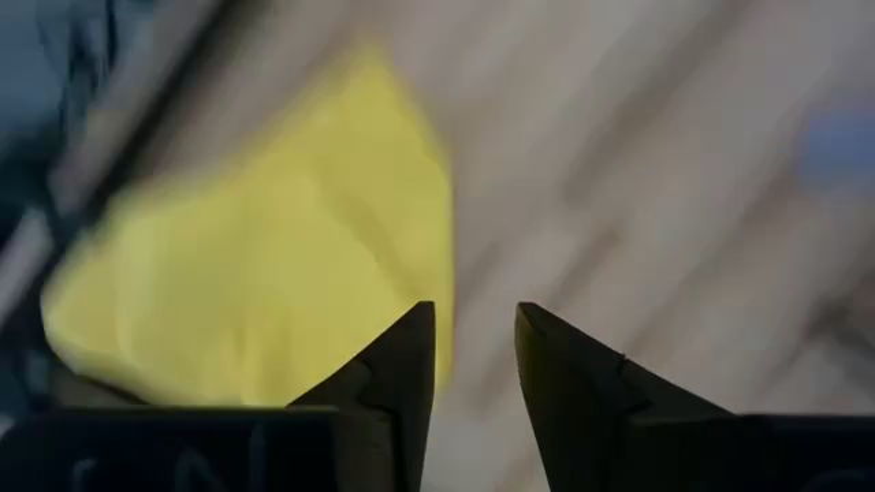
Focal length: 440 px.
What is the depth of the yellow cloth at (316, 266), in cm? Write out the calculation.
Real span ≈ 27.7 cm
Opposite edges: (123, 387), (449, 184)
Span in the image = √((449 - 123)² + (387 - 184)²) = 384 px
Distance = focal length · real span / span in the image = 440 · 27.7 / 384 = 31.7 cm
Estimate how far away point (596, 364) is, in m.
0.073
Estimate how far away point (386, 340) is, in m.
0.082
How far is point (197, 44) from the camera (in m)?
0.299
